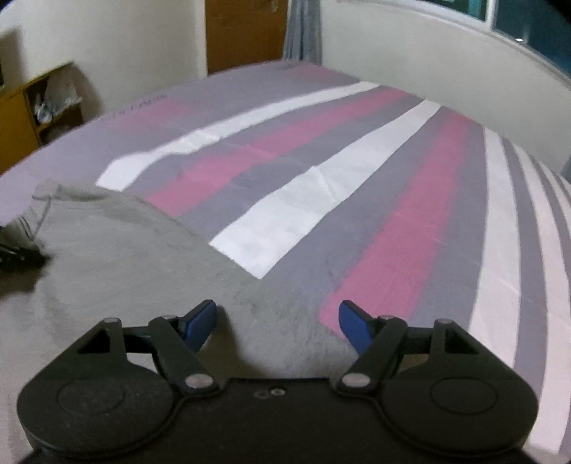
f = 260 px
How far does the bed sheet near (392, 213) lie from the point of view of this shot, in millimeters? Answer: ~262 millimetres
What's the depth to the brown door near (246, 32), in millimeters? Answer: ~1545 millimetres
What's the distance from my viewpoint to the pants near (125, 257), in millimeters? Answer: ~196 millimetres
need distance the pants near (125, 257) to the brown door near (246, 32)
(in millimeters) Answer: ~2139 millimetres
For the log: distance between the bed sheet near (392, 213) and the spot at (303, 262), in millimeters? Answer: ~122 millimetres
